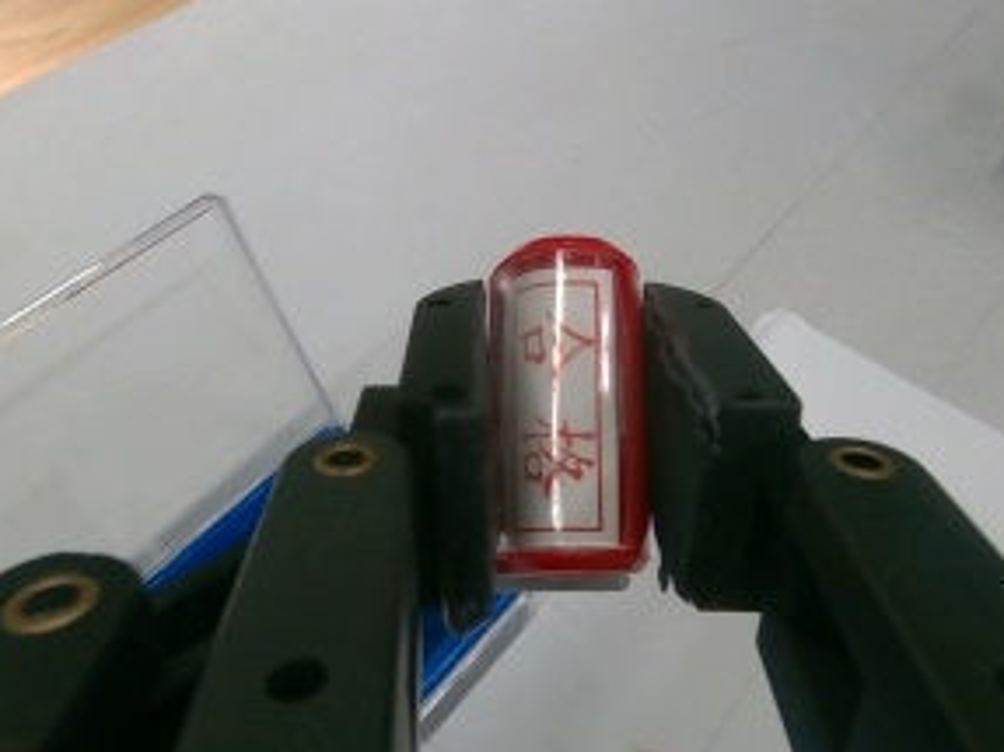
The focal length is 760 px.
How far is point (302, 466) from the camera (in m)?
0.078
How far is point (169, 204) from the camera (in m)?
0.311
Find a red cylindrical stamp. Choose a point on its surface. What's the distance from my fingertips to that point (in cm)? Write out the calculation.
Where the fingertips would meet: pixel (544, 387), depth ≈ 10.8 cm
Red cylindrical stamp: pixel (564, 285), depth ≈ 10.6 cm
Ahead = object depth - fingertip depth = 10.6 - 10.8 = -0.2 cm
Right of the fingertips ≈ 0.3 cm
Down from the fingertips ≈ -1.4 cm
Total distance = sqrt(ahead^2 + right^2 + down^2) = sqrt((-0.2)^2 + 0.3^2 + (-1.4)^2) = 1.4 cm
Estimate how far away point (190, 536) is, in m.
0.242
